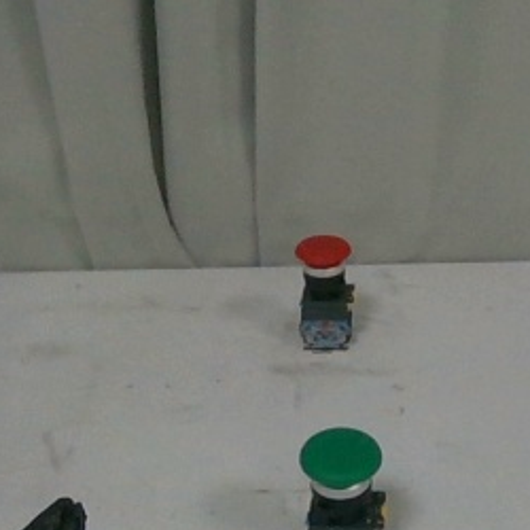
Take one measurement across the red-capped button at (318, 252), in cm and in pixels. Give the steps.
Real span: about 3.8 cm
Endpoints: (295, 252), (350, 252)
Span in pixels = 350 - 295 = 55 px
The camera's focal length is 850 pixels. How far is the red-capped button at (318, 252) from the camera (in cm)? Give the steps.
Distance = focal length * real span / span in pixels = 850 * 3.8 / 55 = 58.7 cm
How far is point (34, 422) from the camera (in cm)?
55.1
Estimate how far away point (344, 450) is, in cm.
39.8
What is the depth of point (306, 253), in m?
0.579
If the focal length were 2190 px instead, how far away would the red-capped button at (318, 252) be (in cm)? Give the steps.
Distance = focal length * real span / span in pixels = 2190 * 3.8 / 55 = 151.3 cm
